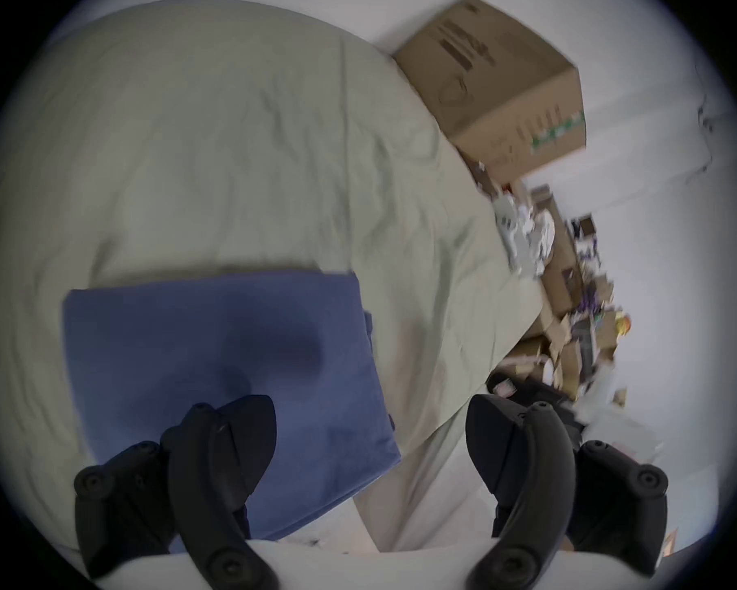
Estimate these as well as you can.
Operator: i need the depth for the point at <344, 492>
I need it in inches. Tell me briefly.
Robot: I'd estimate 4.8 inches.
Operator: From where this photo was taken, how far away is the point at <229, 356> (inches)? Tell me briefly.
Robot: It's about 4.5 inches away.
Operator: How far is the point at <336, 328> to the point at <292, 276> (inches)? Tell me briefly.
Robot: I get 1.9 inches.
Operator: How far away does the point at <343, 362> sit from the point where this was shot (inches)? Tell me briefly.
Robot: Approximately 6.2 inches.
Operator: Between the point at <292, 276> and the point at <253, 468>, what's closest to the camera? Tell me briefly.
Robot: I'd say the point at <253, 468>.
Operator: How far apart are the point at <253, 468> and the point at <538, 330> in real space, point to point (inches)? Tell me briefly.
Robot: Looks like 55.0 inches.
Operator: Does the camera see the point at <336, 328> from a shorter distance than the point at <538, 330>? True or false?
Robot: true
